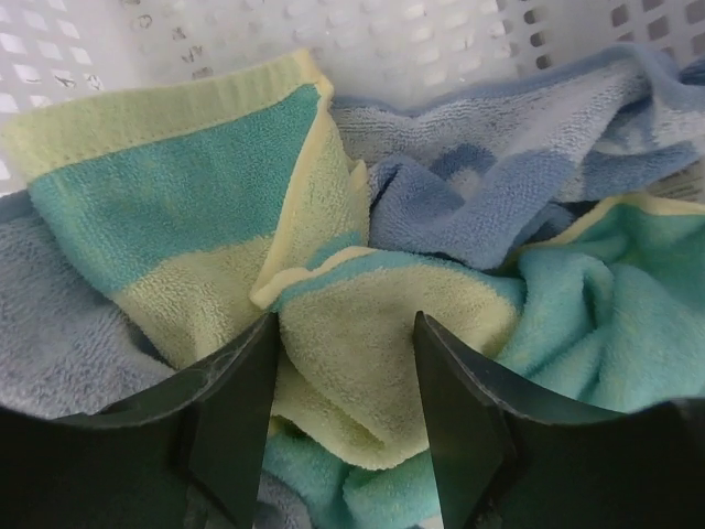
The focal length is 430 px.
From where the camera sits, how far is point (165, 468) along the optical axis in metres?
0.062

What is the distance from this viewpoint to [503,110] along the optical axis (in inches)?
6.98

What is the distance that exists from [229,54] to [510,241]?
0.467 feet

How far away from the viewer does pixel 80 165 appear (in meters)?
0.121

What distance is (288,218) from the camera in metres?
0.146

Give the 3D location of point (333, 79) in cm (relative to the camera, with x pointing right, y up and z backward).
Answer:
(-0.8, 8.1, -18.7)

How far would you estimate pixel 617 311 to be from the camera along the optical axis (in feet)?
0.483

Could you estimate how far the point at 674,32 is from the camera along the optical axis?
0.482ft

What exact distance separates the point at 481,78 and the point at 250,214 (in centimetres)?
11.9

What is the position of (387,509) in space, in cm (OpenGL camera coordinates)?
(1.2, -8.0, -14.0)

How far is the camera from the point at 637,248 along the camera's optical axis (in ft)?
0.551

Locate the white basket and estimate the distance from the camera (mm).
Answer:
[441, 44], 186 mm

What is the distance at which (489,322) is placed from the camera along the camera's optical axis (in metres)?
0.147

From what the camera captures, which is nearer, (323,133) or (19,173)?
(19,173)

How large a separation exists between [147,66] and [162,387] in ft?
0.528

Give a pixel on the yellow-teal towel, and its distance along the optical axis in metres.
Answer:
[165, 208], 0.134 metres

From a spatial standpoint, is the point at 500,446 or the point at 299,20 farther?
the point at 299,20

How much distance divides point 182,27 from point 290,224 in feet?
0.365

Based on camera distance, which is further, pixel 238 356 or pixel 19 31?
pixel 19 31
